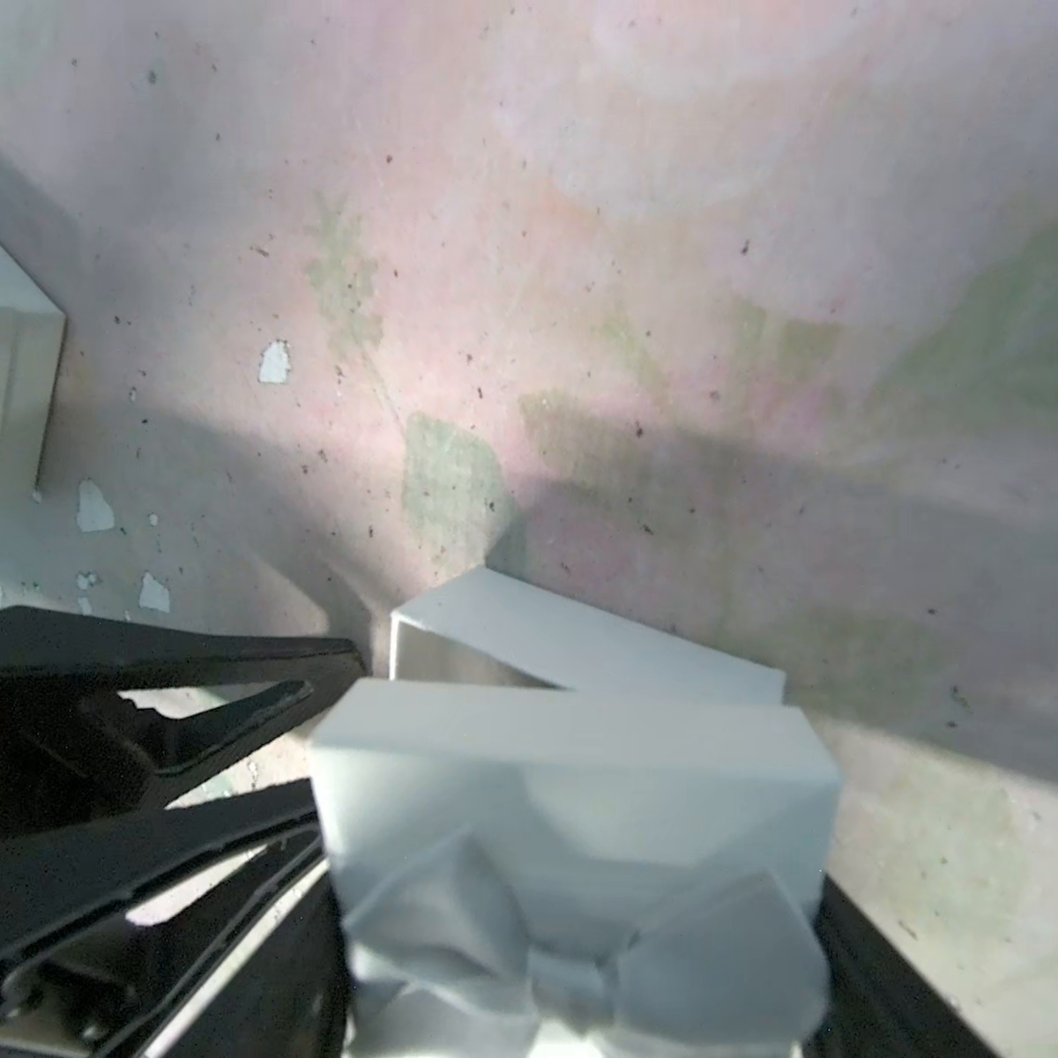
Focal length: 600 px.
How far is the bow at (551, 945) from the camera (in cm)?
7.3
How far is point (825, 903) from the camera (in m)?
0.08
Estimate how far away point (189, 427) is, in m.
0.17
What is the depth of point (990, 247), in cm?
9.4
